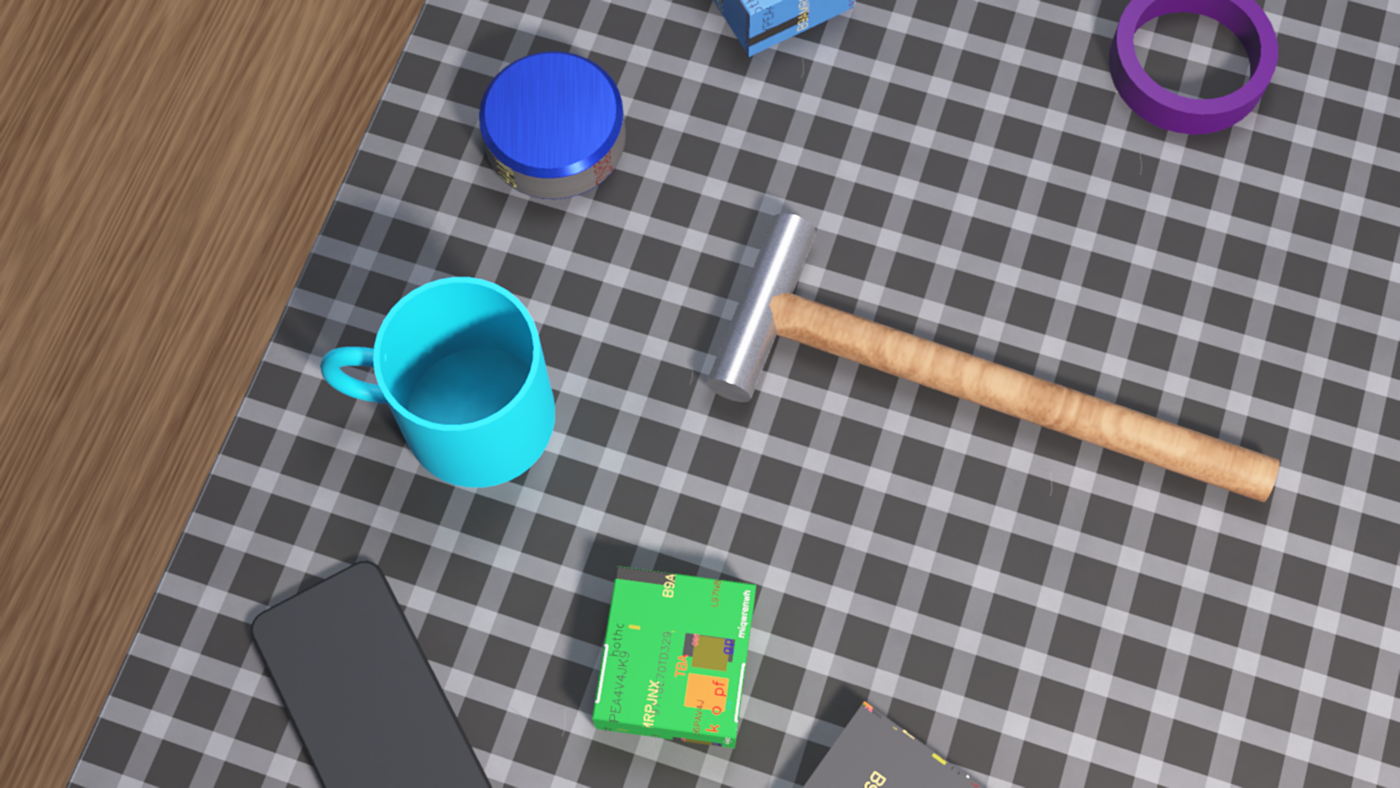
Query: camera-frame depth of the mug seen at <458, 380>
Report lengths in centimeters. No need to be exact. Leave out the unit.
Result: 102
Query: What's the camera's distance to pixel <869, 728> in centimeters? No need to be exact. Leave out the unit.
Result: 93
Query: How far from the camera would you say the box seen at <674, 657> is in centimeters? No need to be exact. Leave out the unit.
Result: 93
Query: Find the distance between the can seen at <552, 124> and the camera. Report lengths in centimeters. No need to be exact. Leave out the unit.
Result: 104
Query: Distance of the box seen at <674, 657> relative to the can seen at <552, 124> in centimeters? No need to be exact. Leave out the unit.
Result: 32
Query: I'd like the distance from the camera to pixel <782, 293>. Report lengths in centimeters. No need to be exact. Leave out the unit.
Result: 102
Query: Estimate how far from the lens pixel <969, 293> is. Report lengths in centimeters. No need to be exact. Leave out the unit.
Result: 104
